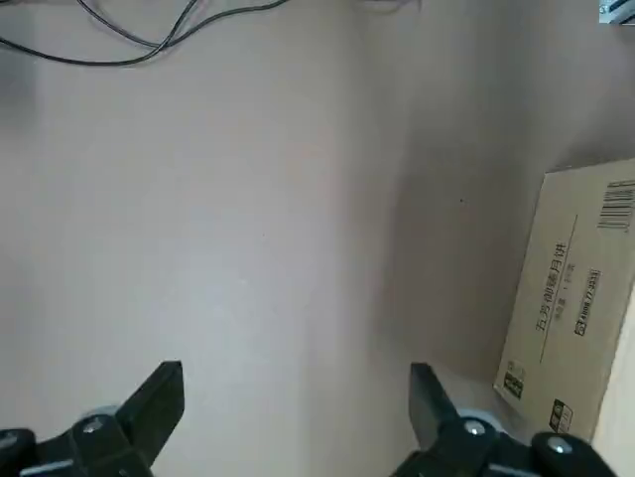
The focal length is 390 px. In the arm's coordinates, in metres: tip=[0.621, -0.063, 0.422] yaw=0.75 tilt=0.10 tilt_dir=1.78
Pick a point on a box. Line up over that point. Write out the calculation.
Box: pixel (566, 375)
Where the gripper would land: (304, 265)
Gap right in the picture ≈ 0.307 m
Gap up in the picture ≈ -0.115 m
Picture right, in the arm's axes = (cos(yaw), sin(yaw)) = (cos(0.75), sin(0.75)) = (0.732, 0.682)
Picture up, in the arm's axes = (-sin(yaw), cos(yaw)) = (-0.682, 0.732)
Move = gap right × picture right + gap up × picture up = 0.307 × (0.732, 0.682) + (-0.115) × (-0.682, 0.732) = (0.303, 0.125) m
New position = tip + move = (0.621, -0.063) + (0.303, 0.125) = (0.924, 0.062) m
Length of the move = √(0.303² + 0.125²) = 0.328 m
Lined up before the move (within 0.02 m)? 0.328 ≥ 0.02, so no
